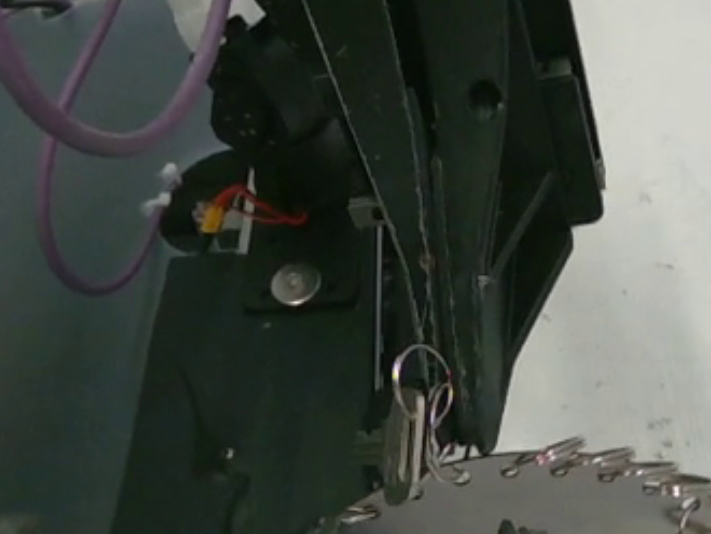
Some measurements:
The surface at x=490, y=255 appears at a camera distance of 19 cm.
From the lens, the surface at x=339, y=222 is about 49 cm away.
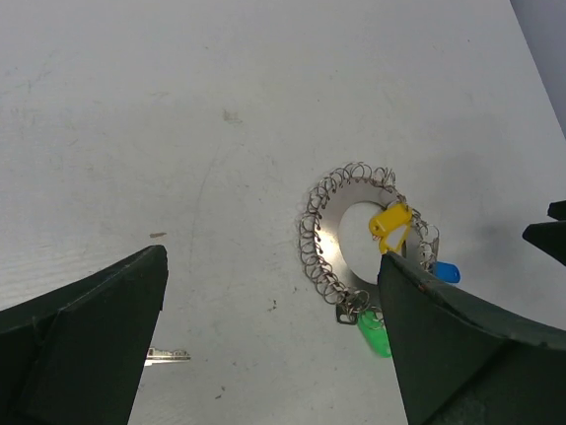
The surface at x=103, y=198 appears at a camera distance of 29 cm.
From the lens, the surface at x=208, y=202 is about 33 cm away.
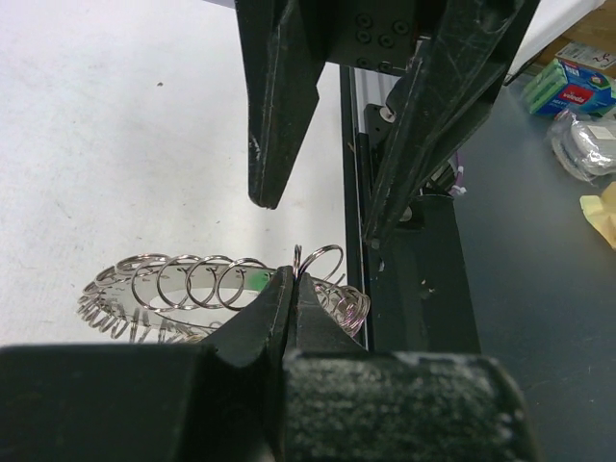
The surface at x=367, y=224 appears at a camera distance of 14 cm.
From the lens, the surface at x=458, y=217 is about 51 cm away.
